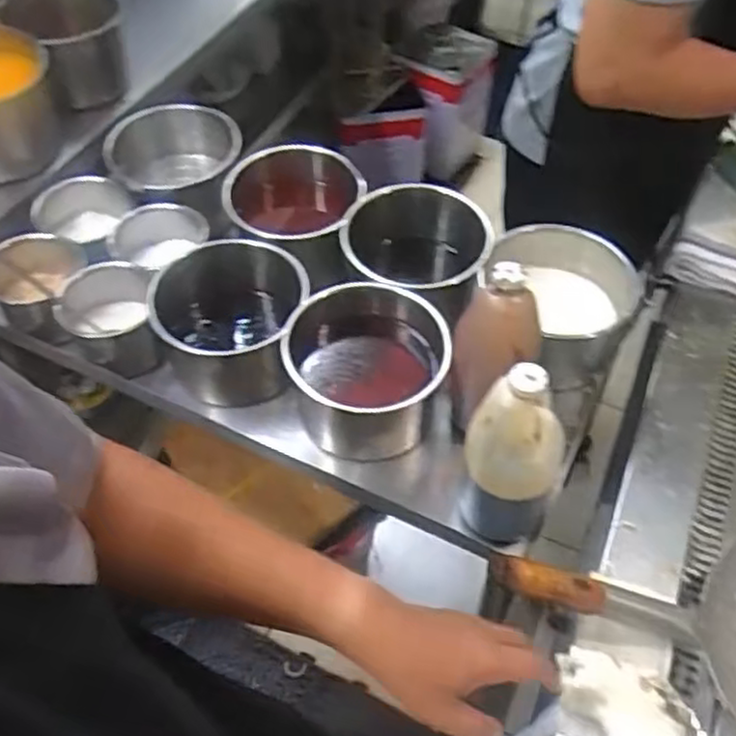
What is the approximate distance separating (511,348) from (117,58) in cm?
72.6

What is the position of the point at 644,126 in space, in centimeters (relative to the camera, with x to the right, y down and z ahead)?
(41.7, -36.4, 109.9)

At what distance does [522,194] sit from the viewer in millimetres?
1358

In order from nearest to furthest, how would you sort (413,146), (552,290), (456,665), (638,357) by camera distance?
(456,665) < (552,290) < (638,357) < (413,146)

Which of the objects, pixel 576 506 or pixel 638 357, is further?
pixel 638 357

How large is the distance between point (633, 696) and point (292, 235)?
60.1 cm

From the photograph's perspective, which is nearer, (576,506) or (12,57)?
(12,57)

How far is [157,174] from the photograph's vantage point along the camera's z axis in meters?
1.065

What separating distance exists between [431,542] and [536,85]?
2.233ft

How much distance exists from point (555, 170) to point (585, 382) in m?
0.531

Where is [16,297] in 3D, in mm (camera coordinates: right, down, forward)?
(-401, -81, 832)

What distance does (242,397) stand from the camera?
2.841ft

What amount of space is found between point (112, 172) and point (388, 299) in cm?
42.4

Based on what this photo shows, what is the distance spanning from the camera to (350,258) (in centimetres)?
87.4

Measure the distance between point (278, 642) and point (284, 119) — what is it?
1196 millimetres

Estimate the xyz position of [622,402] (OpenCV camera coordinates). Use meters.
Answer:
(0.606, 0.082, 1.737)

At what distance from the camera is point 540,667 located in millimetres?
535

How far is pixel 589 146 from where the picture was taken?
3.883 feet

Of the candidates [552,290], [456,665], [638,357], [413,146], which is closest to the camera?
[456,665]

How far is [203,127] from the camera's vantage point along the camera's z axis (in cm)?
103.4

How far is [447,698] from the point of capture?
50.0cm

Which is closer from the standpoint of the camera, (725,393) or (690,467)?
(690,467)

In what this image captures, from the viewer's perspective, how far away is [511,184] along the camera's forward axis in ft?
4.479
